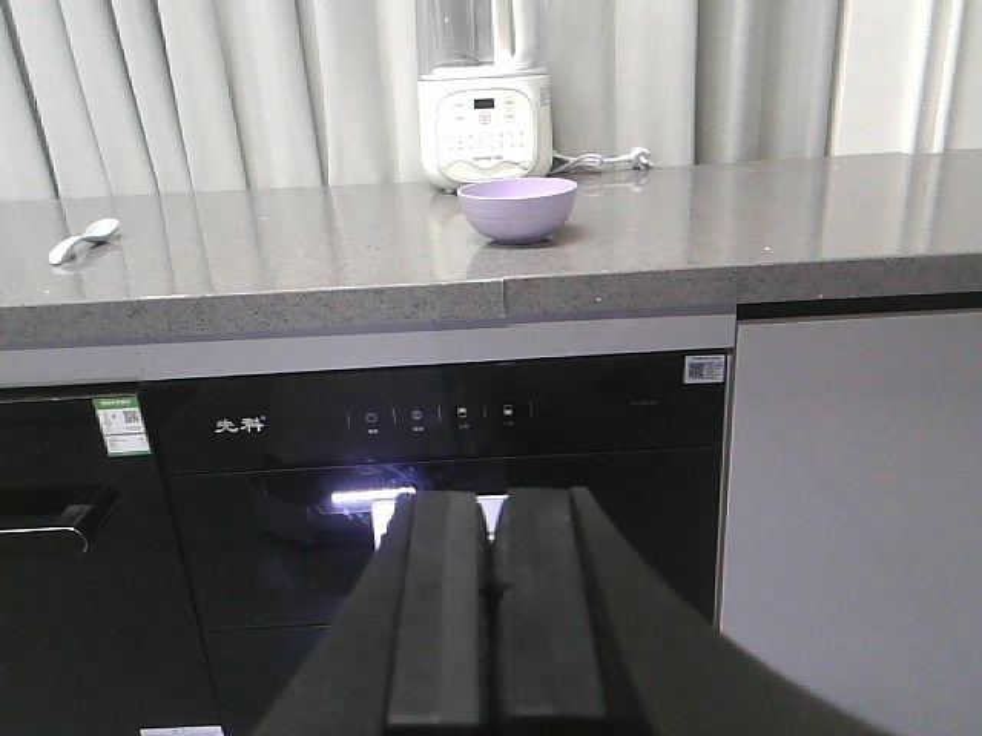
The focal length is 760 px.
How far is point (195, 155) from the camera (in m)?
1.318
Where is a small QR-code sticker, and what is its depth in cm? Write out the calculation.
Location: (703, 370)
Edges: (685, 369), (724, 369)
Apparent size = 724 - 685 = 39 px
Physical size: about 4.0 cm
Depth = focal length * physical size / apparent size = 760 * 4.0 / 39 = 77.9 cm
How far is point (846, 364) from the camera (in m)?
0.760
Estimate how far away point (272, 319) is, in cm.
73.6
